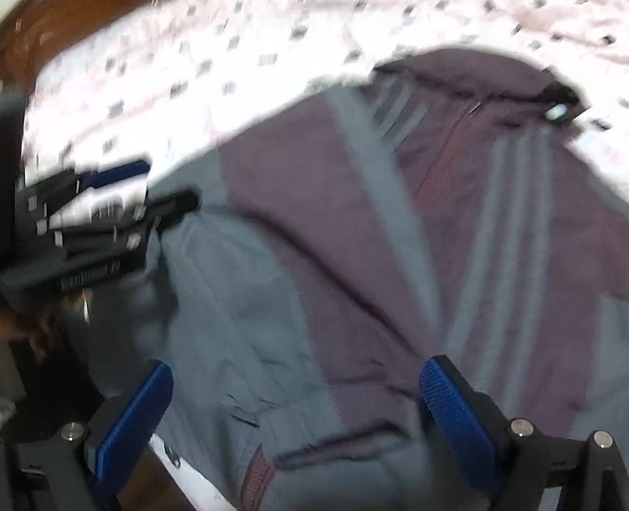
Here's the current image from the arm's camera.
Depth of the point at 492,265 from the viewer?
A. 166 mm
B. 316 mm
A
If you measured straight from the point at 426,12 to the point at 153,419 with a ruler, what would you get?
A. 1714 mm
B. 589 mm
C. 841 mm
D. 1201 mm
C
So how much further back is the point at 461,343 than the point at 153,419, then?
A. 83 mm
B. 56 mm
B
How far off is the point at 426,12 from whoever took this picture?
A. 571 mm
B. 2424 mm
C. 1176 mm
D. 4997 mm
A
